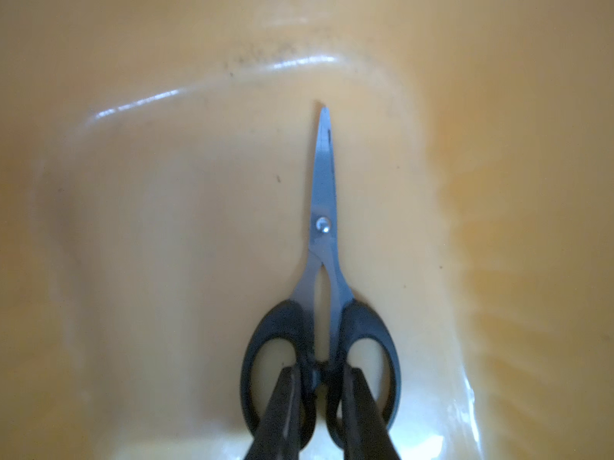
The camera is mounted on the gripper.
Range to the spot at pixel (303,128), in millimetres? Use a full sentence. The distance from the camera to the spot at pixel (303,128) is 93 millimetres.
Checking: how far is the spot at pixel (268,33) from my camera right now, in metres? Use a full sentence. From the lens, the spot at pixel (268,33) is about 0.094 metres away.
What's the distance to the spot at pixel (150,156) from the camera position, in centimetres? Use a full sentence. From where the picture was taken, the spot at pixel (150,156) is about 9.2 centimetres away.
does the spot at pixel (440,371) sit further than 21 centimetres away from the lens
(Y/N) N
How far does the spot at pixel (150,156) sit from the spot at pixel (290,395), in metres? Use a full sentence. The distance of the spot at pixel (290,395) from the spot at pixel (150,156) is about 0.086 metres.
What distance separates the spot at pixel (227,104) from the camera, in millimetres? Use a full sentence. The spot at pixel (227,104) lies at roughly 93 millimetres from the camera.
